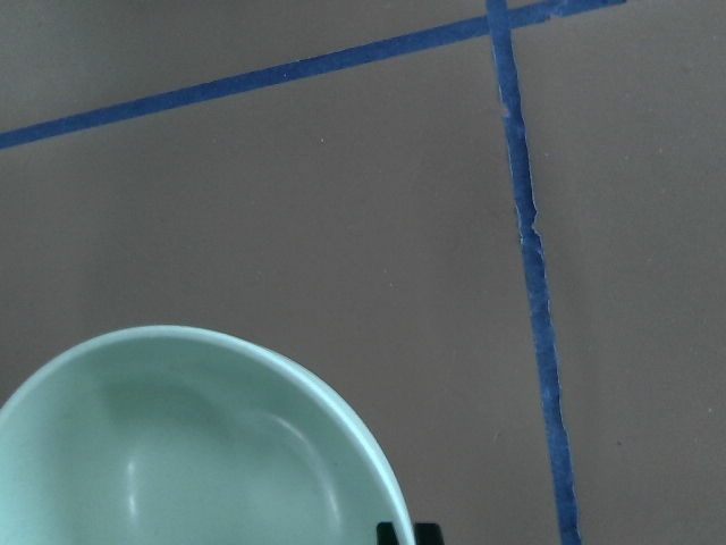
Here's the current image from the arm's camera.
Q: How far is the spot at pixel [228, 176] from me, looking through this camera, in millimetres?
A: 296 mm
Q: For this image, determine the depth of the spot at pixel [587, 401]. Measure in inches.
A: 10.0 in
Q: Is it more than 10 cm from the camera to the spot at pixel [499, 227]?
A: Yes
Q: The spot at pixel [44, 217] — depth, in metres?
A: 0.325 m
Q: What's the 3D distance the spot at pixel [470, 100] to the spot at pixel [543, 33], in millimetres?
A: 47 mm
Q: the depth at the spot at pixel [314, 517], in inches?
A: 7.6 in
